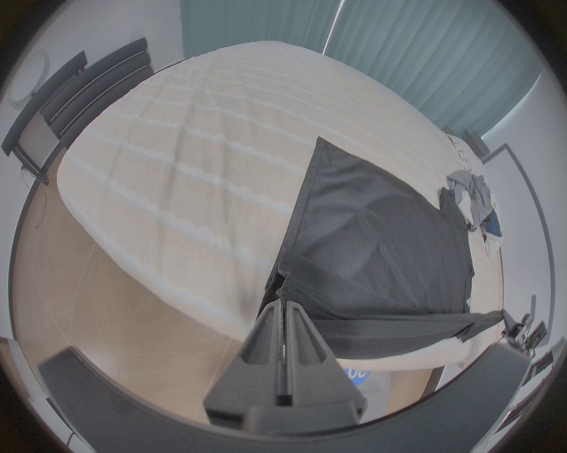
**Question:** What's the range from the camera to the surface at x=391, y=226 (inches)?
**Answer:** Somewhere near 8.9 in.

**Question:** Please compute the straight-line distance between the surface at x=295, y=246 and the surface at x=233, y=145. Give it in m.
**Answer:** About 0.194 m apart.

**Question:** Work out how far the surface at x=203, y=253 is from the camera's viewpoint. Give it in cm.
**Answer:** Around 17.0 cm.

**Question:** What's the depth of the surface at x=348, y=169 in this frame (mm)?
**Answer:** Estimated at 257 mm.

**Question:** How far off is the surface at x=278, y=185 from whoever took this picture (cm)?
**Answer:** Depth: 22.3 cm.

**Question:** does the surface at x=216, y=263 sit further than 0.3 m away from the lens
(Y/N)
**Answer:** N

